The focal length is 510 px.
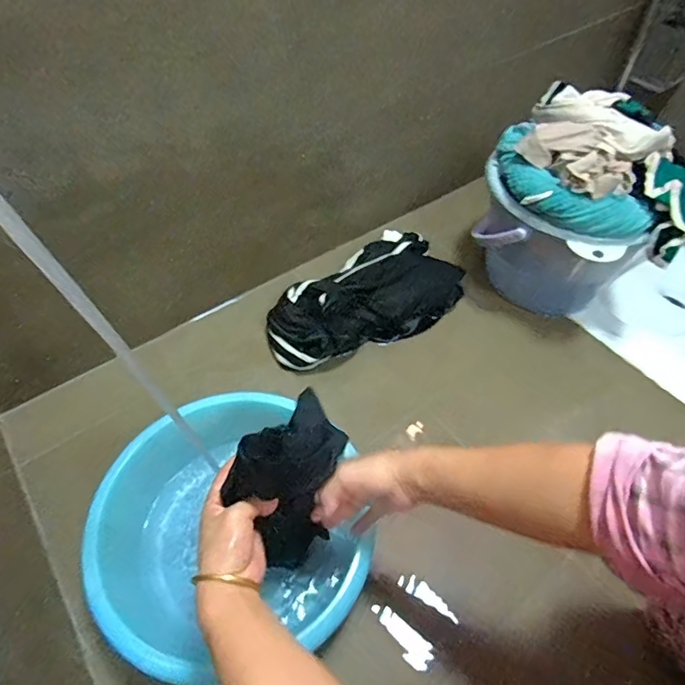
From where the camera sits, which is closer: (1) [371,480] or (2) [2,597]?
(1) [371,480]

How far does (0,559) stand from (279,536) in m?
0.358

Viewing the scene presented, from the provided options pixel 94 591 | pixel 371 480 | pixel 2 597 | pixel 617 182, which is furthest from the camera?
pixel 617 182

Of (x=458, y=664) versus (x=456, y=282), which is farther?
(x=456, y=282)

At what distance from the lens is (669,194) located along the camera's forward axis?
0.716 m

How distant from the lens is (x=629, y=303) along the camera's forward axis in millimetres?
1231

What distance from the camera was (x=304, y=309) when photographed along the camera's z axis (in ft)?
2.979

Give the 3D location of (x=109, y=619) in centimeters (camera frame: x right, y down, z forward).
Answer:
(-24.8, 29.6, 54.2)

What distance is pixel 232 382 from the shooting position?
94.1 centimetres

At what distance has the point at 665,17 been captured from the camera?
1.075 metres

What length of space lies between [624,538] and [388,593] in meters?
0.451

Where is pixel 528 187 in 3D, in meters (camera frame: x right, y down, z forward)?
(0.282, -0.235, 0.781)

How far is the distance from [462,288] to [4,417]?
0.812m

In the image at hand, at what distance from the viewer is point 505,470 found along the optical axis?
438 millimetres

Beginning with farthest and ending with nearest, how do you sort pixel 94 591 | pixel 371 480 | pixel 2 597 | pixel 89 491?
pixel 89 491, pixel 2 597, pixel 94 591, pixel 371 480

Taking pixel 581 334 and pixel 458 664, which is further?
pixel 581 334

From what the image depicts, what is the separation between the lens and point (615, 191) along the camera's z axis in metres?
0.730

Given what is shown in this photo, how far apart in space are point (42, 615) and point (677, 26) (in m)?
1.545

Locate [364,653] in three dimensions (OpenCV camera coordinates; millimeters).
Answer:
(28, 407, 669)

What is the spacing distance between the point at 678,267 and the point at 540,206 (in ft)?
2.070

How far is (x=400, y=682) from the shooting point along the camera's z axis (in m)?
0.655

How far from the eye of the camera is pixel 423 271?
38.65 inches

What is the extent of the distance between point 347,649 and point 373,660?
36 millimetres
